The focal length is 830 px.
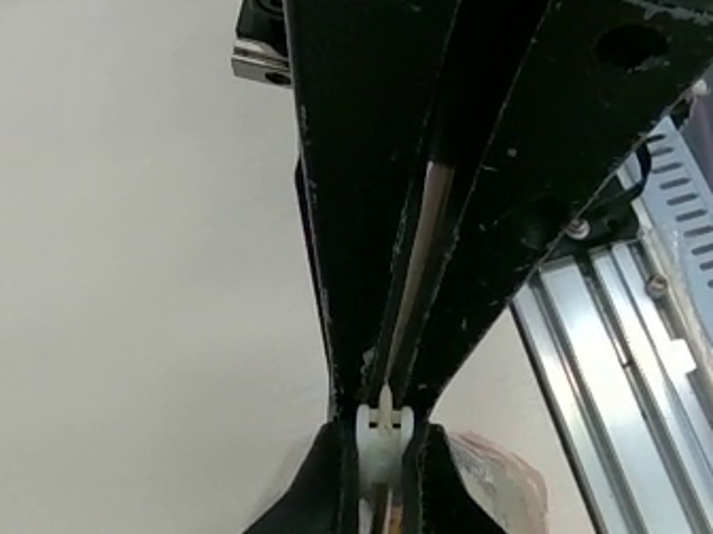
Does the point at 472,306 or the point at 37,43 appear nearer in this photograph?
the point at 472,306

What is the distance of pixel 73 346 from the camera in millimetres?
464

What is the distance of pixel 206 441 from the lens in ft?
1.418

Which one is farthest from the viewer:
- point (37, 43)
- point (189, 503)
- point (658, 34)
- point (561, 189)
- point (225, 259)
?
point (37, 43)

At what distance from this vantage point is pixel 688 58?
0.096m

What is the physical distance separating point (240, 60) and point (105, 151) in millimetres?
373

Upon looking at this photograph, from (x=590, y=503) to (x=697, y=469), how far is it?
2.24 inches

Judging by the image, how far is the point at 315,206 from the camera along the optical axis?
5.02 inches

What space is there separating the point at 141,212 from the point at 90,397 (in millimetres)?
117

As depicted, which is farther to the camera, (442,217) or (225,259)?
(225,259)

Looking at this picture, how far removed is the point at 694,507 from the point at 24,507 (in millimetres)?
342

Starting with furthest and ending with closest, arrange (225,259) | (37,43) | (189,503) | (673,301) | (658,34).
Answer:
1. (37,43)
2. (225,259)
3. (673,301)
4. (189,503)
5. (658,34)

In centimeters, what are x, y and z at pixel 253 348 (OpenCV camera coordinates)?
(-5.6, 4.5, 45.5)

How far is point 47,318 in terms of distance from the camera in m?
0.474

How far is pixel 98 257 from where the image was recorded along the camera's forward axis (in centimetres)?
49.0

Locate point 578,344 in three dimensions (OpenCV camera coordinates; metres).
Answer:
(0.120, 0.042, 0.444)

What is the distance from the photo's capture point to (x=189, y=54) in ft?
1.824

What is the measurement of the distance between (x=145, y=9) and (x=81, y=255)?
0.616 feet

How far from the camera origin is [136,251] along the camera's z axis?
489 mm

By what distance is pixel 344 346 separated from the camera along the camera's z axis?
0.469ft

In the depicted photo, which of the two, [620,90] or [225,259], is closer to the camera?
[620,90]

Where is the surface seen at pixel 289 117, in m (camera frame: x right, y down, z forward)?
(-0.041, -0.092, 0.525)

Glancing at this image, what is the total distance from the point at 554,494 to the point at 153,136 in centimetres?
32.2
